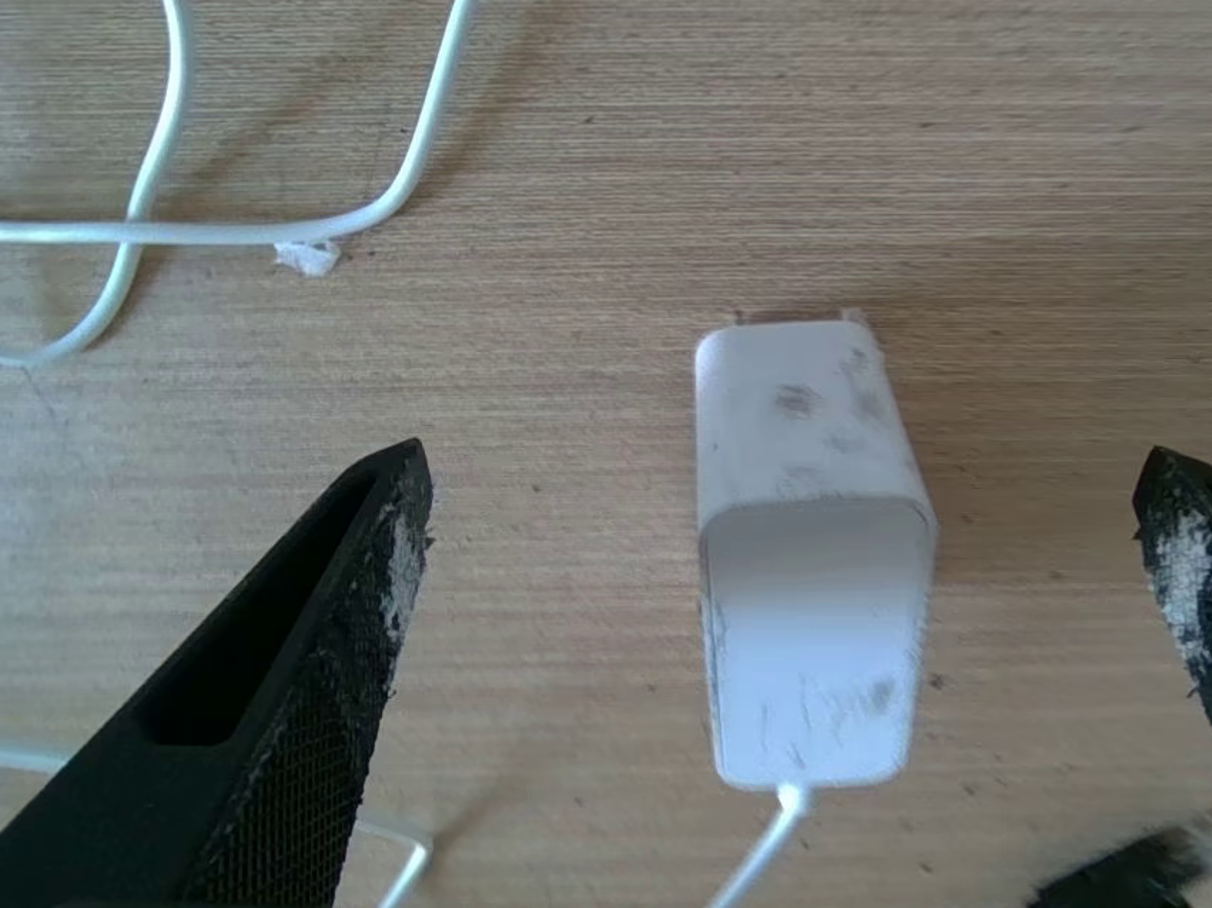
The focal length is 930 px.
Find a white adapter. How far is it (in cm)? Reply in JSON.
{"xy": [816, 615], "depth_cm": 11.6}
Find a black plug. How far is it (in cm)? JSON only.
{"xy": [1128, 877], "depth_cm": 18.9}
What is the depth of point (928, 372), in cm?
16.0
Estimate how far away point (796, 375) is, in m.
0.128
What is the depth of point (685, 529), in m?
0.166
